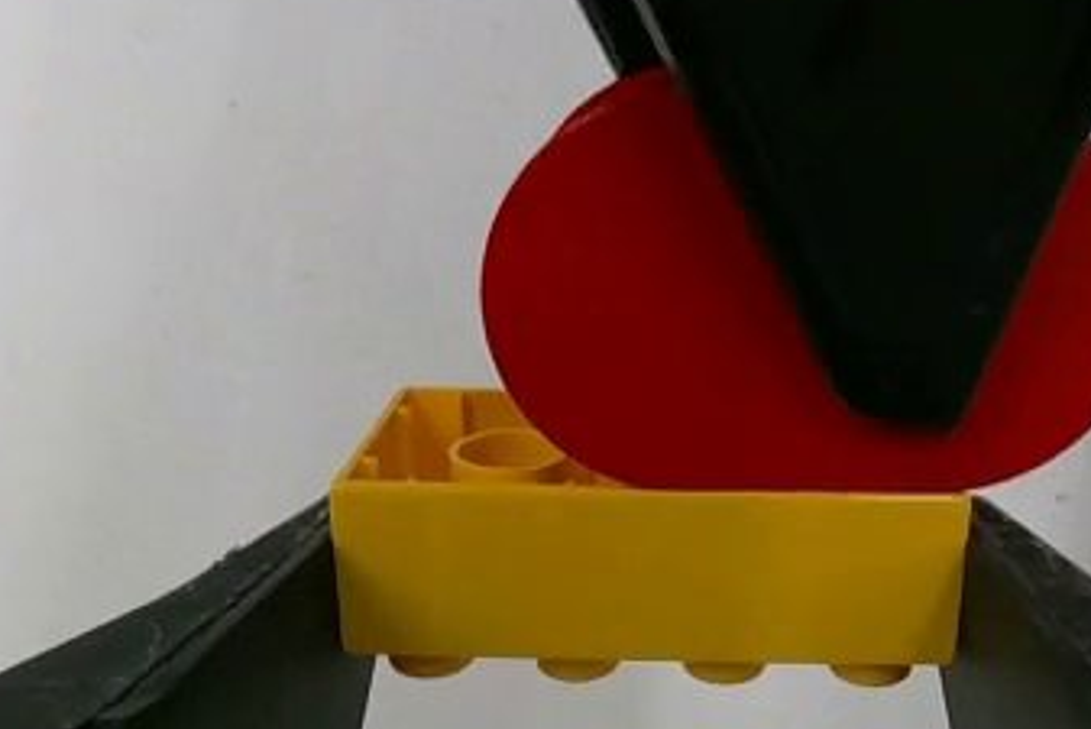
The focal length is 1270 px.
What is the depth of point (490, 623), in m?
0.130
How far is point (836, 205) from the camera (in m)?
0.103
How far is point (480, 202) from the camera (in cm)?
44.2
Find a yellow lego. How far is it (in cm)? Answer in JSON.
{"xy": [480, 545], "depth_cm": 12.7}
